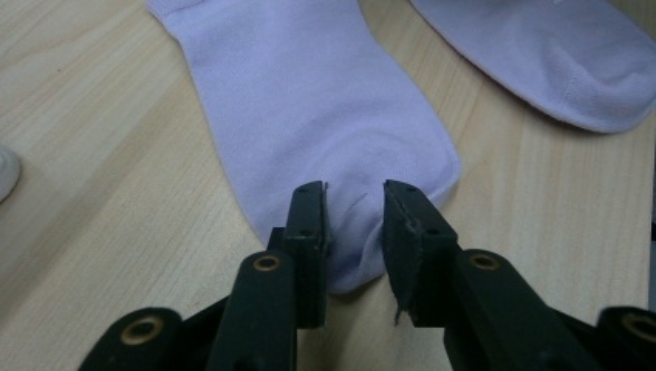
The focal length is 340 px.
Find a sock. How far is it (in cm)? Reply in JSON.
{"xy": [319, 113], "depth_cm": 12.0}
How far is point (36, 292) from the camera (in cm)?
10.5
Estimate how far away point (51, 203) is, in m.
0.117
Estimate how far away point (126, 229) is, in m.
0.114
